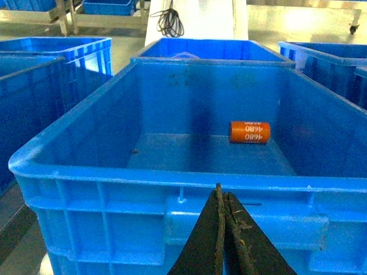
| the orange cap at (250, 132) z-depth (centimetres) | 55.5 |
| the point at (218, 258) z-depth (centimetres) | 6.5 |
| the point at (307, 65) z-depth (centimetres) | 74.8 |
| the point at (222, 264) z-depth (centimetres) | 6.5 |
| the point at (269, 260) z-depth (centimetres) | 6.7 |
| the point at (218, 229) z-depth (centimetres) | 7.6 |
